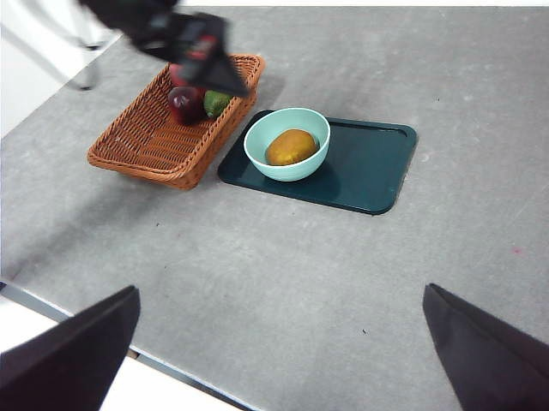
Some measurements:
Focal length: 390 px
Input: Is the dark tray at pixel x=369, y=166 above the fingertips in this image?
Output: yes
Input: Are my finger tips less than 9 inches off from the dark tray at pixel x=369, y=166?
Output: no
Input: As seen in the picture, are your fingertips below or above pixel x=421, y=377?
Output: above
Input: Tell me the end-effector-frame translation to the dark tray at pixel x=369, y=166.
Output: 4.8 inches to the right, 2.9 inches down, 16.4 inches forward
